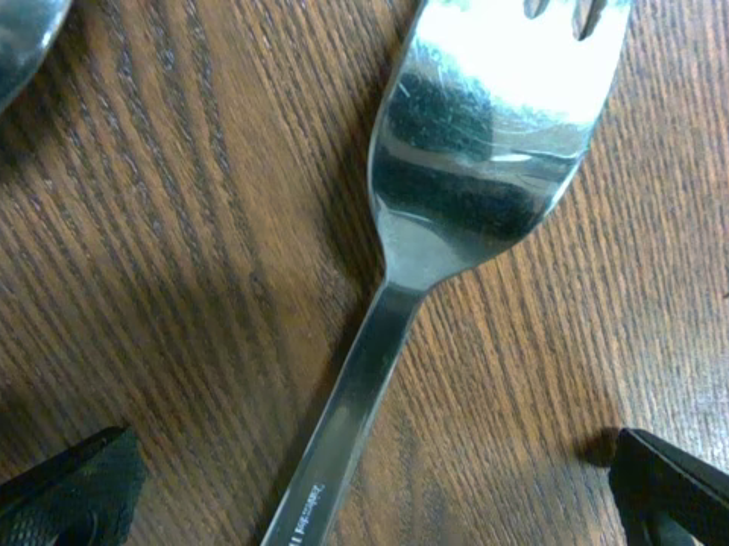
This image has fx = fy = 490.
Question: Sideways distance, fingertips to the thin steel handle located at (x=333, y=454)? Answer in a sentence.
Answer: That's 0.3 in left.

Question: Check whether the end effector's approach axis comes within 1 in of the utensil located at (x=504, y=70). True or false?
Answer: false

Question: Estimate depth: the utensil located at (x=504, y=70). Tell me briefly.
Answer: About 2.6 in.

